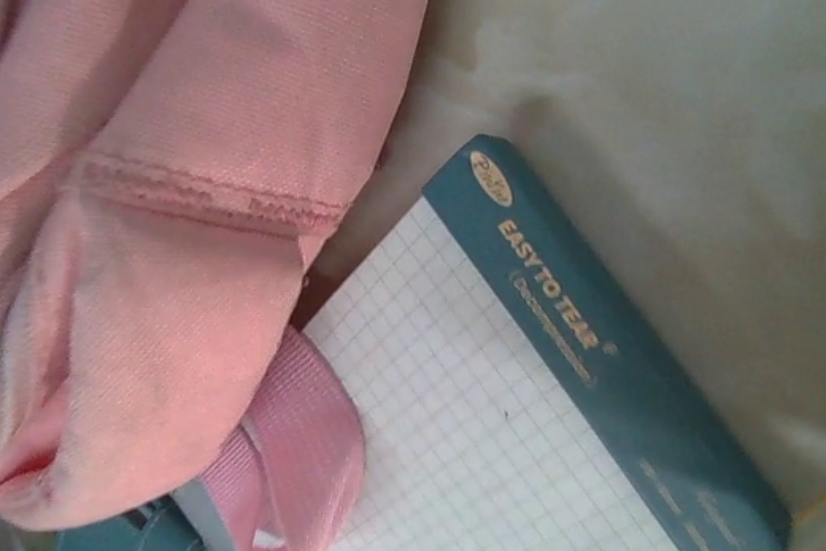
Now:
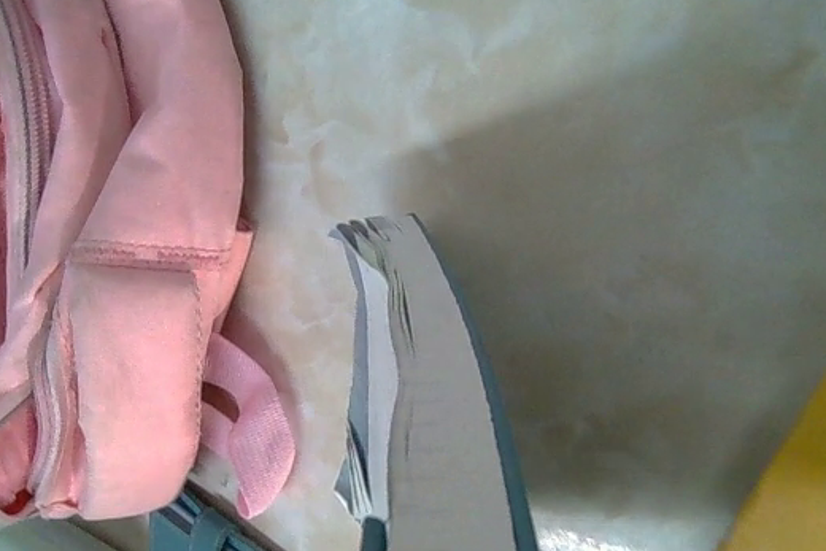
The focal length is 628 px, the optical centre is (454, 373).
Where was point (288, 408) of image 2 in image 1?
[360, 433]
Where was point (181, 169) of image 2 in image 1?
[325, 58]
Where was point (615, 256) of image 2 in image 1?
out of view
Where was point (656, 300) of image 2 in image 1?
out of view
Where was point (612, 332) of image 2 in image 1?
out of view
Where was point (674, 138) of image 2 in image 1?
out of view
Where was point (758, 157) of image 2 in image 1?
out of view
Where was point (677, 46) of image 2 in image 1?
out of view
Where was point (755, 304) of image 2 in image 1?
out of view
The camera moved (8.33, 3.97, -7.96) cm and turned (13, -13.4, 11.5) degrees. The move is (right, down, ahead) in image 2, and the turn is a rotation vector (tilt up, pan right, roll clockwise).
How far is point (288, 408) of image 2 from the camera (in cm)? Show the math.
Same point in image 1: (360, 433)
Lens distortion: small
Without the rotation = (360, 433) rotated by (-13, 13.4, -11.5) degrees = (536, 585)
Disparity in x = 536 - 288 = 248 px
Pixels from centre = 536 - 454 = 82 px
Depth = (focal length * move right - pixels from centre * move ahead) / disparity = (628 * 8.33 - 82 * (-7.96)) / 248 = (5231.24 - (-652.72)) / 248 = 5883.96 / 248 = 23.7 cm
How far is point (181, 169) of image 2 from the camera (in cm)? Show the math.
Same point in image 1: (325, 58)
Lens distortion: small
Without the rotation = (325, 58) rotated by (-13, 13.4, -11.5) degrees = (437, 240)
Disparity in x = 437 - 181 = 256 px
Pixels from centre = 437 - 454 = -17 px
Depth = (focal length * move right - pixels from centre * move ahead) / disparity = (628 * 8.33 - (-17) * (-7.96)) / 256 = (5231.24 - 135.32) / 256 = 5095.92 / 256 = 19.9 cm
